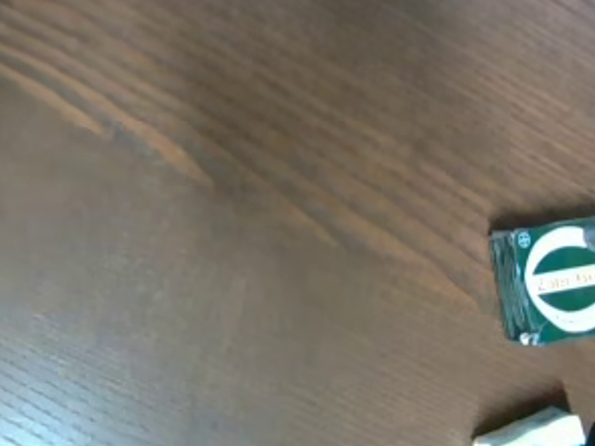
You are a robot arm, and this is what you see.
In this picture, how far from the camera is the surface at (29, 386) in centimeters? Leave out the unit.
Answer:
31.7
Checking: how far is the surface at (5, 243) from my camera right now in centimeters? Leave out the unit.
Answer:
32.3
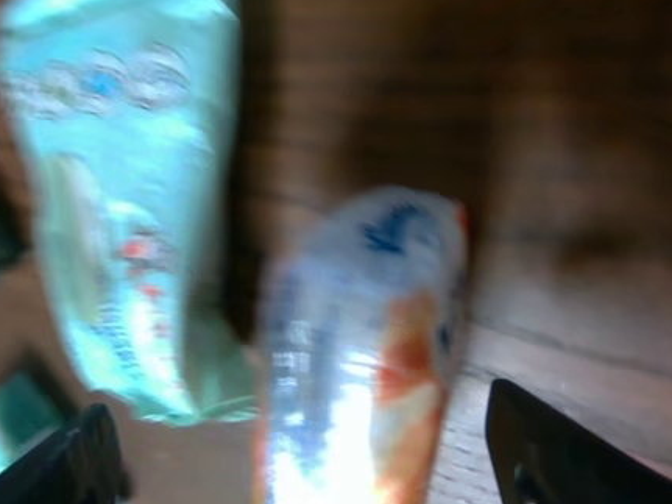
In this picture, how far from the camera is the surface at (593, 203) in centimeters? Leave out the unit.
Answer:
10.6
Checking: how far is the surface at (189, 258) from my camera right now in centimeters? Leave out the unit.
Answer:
11.6
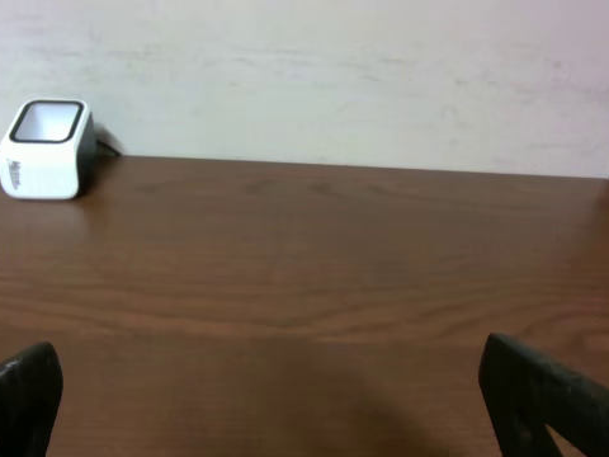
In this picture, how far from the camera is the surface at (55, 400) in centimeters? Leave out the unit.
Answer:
8.6
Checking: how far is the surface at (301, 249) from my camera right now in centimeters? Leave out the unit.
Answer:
42.4
